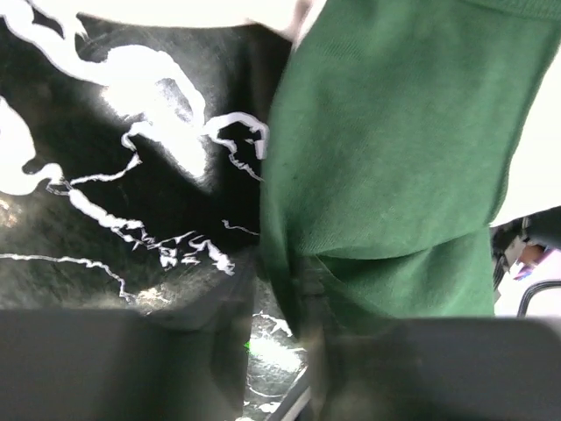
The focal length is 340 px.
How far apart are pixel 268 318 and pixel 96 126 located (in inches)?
4.67

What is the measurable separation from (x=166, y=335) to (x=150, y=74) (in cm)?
9.7

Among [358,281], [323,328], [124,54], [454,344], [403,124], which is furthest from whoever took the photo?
[358,281]

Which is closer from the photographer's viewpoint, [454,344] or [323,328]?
[454,344]

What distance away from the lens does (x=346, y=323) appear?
0.073m

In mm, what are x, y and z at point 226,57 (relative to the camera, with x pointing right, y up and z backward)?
(-20, 56, -121)

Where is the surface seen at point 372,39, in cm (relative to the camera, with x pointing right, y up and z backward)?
(3.1, 6.0, -11.7)

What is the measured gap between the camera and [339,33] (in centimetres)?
11.4

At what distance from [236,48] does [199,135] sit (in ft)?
0.111

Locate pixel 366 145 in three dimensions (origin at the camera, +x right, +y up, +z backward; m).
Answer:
(0.031, 0.025, -0.124)

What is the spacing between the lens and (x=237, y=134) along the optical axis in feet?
0.438

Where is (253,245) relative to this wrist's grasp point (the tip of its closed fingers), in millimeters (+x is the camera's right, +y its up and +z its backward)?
(-11, 5, -6)

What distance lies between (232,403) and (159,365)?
4.3cm

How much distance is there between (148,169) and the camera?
0.396 ft

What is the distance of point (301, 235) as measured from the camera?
128mm

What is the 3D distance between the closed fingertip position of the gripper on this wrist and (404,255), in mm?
56

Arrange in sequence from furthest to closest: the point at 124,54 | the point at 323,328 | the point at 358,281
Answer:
the point at 358,281 → the point at 124,54 → the point at 323,328

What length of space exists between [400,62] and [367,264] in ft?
0.266

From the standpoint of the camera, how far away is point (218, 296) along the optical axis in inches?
3.63

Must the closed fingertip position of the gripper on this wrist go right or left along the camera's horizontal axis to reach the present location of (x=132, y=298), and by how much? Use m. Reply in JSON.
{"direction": "left", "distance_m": 0.057}

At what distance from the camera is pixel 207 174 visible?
0.132 metres

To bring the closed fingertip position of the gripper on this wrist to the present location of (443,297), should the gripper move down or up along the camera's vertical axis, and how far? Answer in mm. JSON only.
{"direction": "down", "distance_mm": 19}

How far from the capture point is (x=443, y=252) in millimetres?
156

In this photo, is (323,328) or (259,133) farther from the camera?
(259,133)

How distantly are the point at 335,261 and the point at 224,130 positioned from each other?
0.233 ft

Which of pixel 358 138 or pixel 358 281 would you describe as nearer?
pixel 358 138

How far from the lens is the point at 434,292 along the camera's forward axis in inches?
6.10
